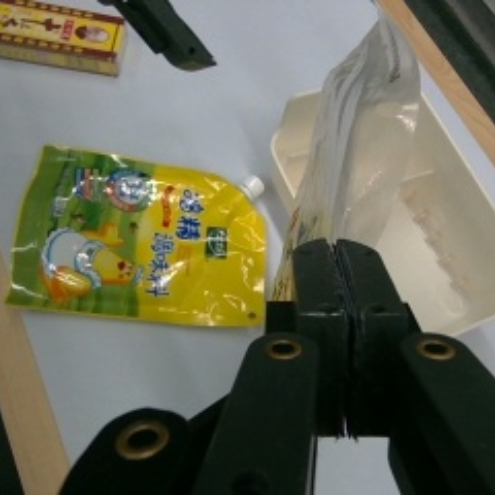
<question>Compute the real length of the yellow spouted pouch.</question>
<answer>20.0 cm</answer>
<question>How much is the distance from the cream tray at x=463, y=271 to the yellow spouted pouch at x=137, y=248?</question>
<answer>29.7 cm</answer>
